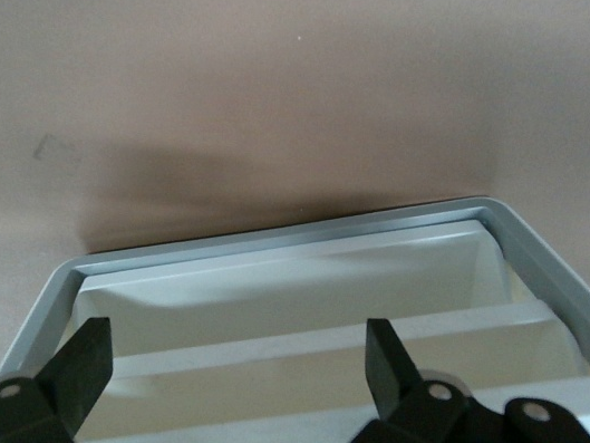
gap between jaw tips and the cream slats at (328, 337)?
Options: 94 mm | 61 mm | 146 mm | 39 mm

61 mm

